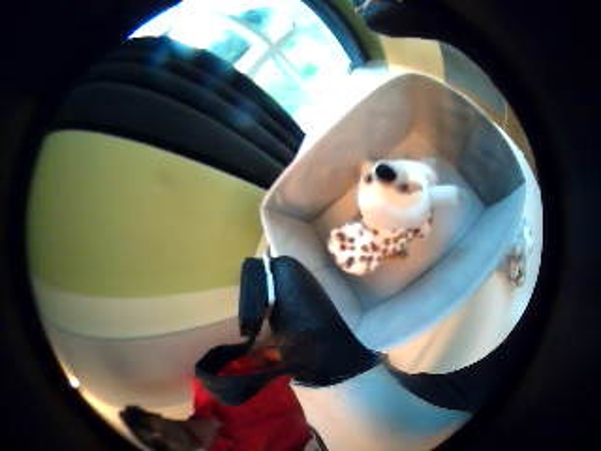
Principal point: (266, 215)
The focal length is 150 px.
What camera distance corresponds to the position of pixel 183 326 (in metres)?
0.252

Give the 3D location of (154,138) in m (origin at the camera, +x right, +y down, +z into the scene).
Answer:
(-0.258, -0.180, 0.256)

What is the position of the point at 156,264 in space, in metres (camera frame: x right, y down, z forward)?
(-0.242, 0.107, 0.263)

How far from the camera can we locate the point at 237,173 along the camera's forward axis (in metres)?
0.418

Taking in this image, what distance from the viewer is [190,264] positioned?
317 mm

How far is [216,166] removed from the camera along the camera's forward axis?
0.372m

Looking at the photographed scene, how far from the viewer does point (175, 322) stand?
251mm

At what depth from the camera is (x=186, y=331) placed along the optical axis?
25.0 cm

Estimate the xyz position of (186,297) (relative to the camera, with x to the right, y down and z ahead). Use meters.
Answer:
(-0.216, 0.222, 0.328)

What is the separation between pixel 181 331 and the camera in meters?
0.239

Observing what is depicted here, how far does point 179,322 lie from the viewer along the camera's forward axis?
25.6 centimetres

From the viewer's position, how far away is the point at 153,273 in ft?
0.854
